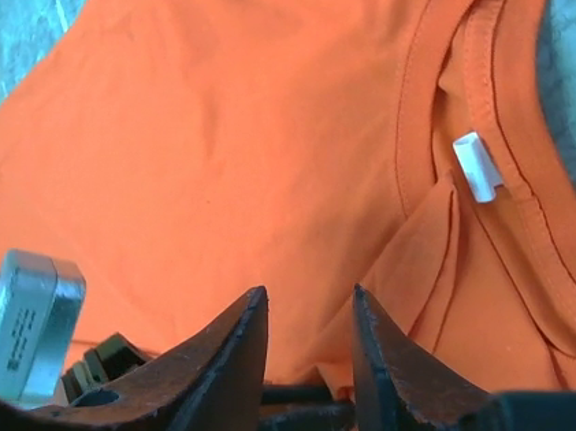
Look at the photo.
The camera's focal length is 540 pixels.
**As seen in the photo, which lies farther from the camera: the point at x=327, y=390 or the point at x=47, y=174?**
The point at x=47, y=174.

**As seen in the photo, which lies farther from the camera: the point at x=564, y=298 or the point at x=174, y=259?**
The point at x=174, y=259.

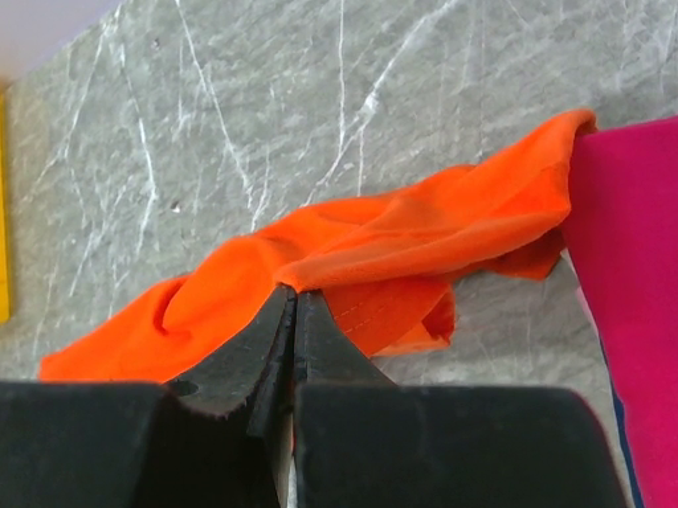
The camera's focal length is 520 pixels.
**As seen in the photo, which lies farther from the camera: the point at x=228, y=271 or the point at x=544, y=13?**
The point at x=228, y=271.

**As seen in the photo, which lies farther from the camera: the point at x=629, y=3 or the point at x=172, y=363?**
The point at x=172, y=363.

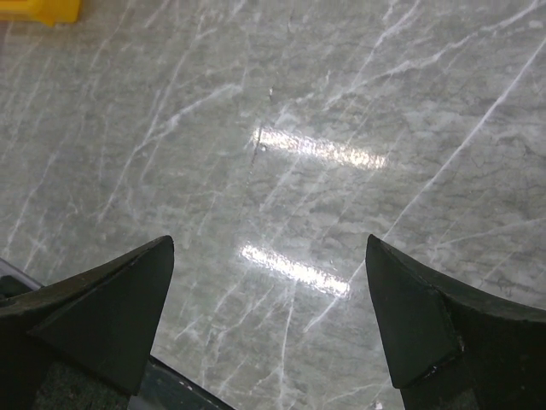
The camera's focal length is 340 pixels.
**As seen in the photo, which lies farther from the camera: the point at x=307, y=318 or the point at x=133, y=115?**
The point at x=133, y=115.

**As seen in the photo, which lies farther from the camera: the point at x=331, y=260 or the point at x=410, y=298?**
The point at x=331, y=260.

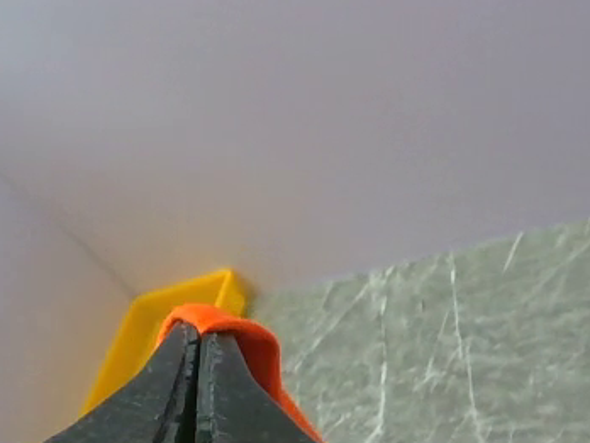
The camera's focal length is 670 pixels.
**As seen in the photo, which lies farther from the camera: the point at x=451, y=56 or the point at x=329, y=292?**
The point at x=329, y=292.

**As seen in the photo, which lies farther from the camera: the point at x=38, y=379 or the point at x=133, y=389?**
The point at x=38, y=379.

